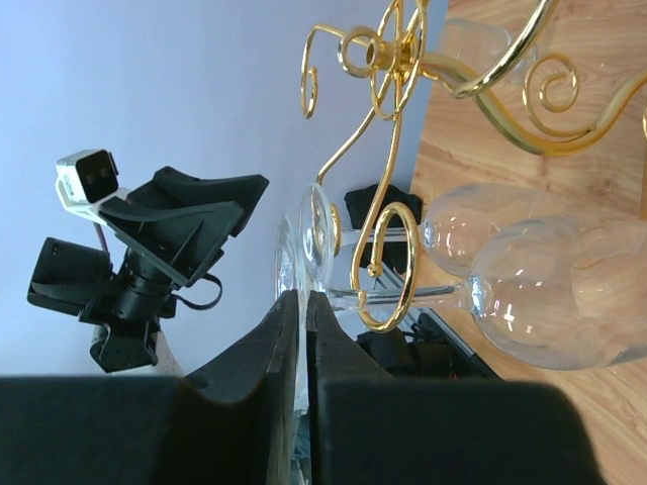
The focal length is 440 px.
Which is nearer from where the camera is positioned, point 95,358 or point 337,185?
point 95,358

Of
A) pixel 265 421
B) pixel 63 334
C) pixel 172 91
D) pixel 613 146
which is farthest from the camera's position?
pixel 63 334

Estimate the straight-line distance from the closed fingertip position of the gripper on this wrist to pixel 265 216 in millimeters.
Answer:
720

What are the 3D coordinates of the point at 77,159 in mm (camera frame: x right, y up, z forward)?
(-217, 74, 379)

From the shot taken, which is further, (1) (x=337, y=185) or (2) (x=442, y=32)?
(1) (x=337, y=185)

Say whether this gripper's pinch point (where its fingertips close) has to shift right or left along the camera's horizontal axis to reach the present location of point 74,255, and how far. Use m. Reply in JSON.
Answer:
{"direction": "left", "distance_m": 0.229}

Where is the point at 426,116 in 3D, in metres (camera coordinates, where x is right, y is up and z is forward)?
(0.190, 0.234, 0.804)

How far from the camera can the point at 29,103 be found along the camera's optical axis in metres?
0.687

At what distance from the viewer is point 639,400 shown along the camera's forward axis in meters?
0.402

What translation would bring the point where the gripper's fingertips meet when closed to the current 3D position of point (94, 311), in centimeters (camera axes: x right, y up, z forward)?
(-22.0, -5.0, 27.8)

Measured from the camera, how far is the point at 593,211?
17.98 inches

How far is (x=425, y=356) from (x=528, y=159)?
316mm

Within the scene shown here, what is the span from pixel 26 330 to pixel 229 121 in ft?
1.812

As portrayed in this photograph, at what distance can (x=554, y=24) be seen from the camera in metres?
0.518

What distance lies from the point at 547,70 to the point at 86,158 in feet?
1.716

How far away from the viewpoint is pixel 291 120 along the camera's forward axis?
0.804 m

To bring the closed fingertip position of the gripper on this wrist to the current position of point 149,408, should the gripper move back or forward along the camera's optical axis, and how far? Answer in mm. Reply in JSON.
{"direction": "back", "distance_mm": 117}

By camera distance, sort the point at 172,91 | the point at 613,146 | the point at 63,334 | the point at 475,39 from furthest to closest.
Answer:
the point at 63,334
the point at 172,91
the point at 475,39
the point at 613,146

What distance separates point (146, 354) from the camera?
0.477 metres

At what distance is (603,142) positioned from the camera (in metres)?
0.451

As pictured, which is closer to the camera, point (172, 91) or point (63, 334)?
point (172, 91)

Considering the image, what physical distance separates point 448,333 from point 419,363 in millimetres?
81

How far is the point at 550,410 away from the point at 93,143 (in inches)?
32.67

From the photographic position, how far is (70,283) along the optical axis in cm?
40.0

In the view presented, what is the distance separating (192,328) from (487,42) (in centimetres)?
74.8

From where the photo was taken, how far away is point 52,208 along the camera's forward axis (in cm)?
75.2

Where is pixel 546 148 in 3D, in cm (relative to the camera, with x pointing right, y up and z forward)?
(11.6, 4.9, 22.6)
